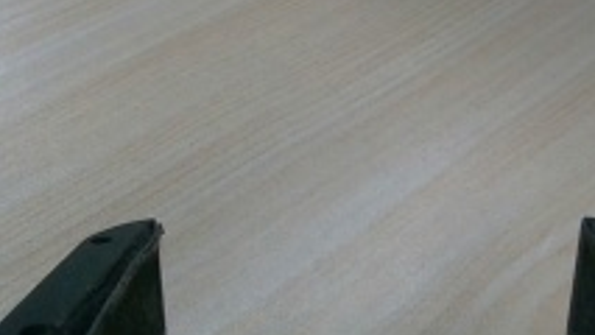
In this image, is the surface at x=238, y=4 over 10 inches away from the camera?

nope

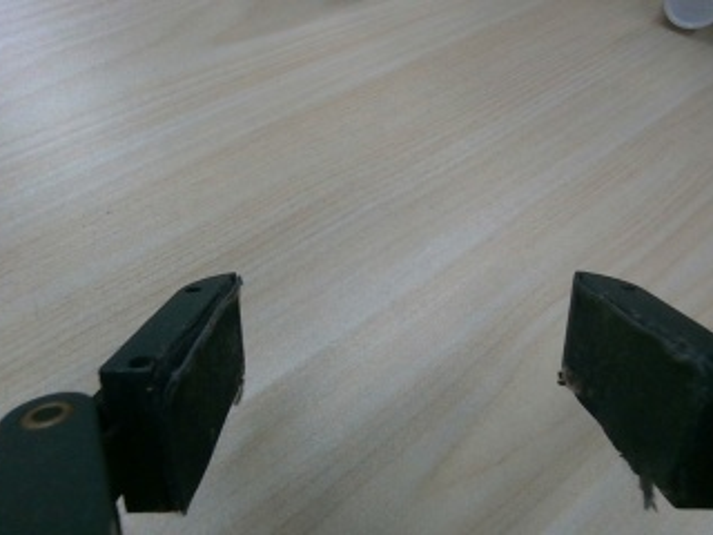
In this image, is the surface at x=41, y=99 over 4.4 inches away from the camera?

yep

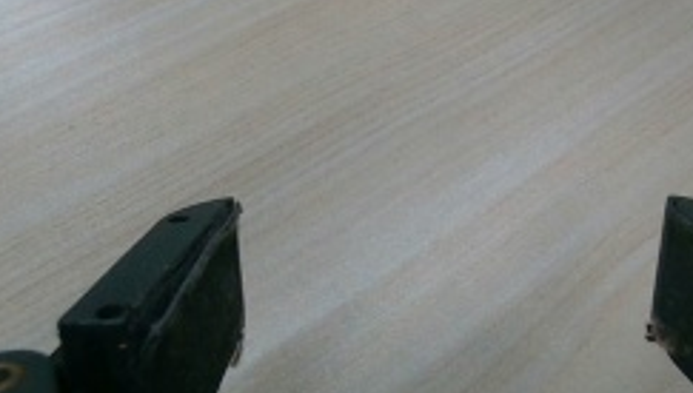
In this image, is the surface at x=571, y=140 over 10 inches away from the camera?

nope

